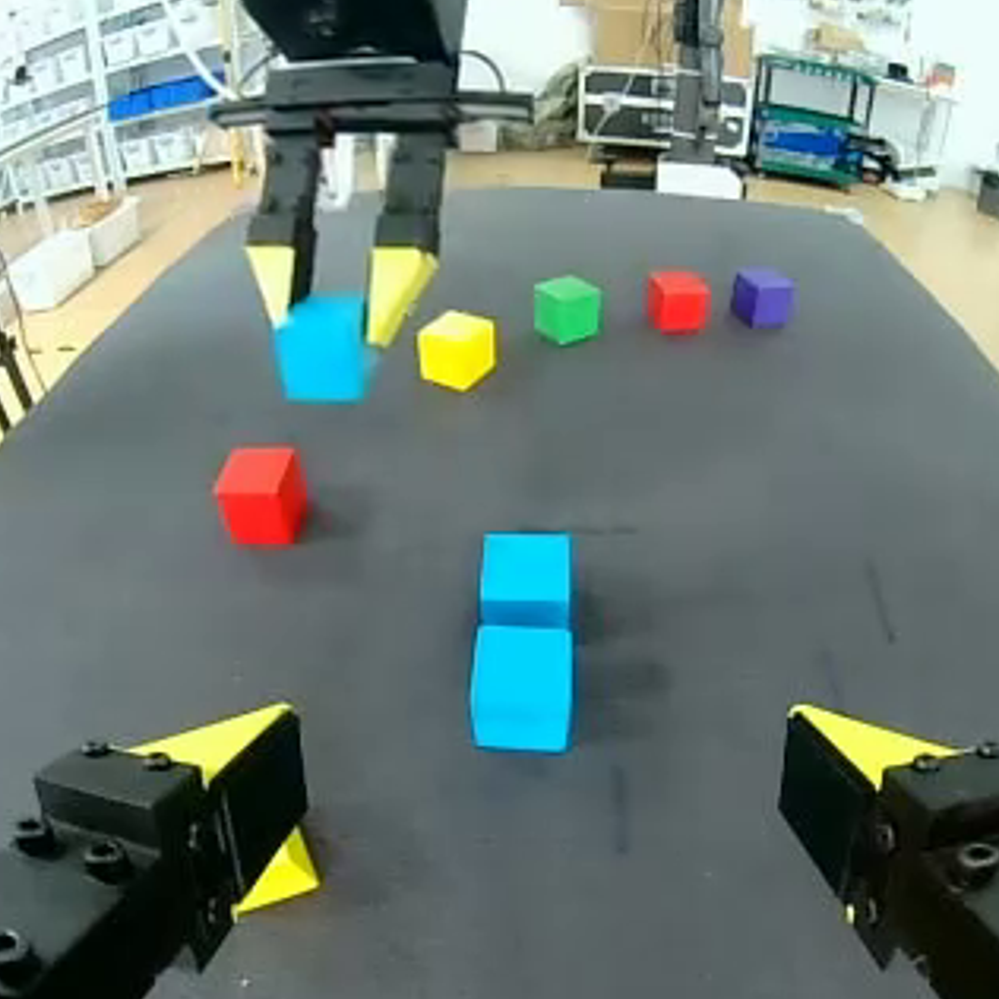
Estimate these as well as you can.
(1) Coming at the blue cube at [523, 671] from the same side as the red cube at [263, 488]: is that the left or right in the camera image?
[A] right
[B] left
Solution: B
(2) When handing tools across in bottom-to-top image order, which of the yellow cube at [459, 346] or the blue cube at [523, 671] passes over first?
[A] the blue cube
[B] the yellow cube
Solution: A
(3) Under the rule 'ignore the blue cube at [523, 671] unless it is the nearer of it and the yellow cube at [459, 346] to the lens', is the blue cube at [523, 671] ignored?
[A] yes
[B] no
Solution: B
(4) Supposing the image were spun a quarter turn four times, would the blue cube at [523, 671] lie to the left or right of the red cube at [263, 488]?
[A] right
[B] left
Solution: A
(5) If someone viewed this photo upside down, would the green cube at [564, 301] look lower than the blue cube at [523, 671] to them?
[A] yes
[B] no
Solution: A
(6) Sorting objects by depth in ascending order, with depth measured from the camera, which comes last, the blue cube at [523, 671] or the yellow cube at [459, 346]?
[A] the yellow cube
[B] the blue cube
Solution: A
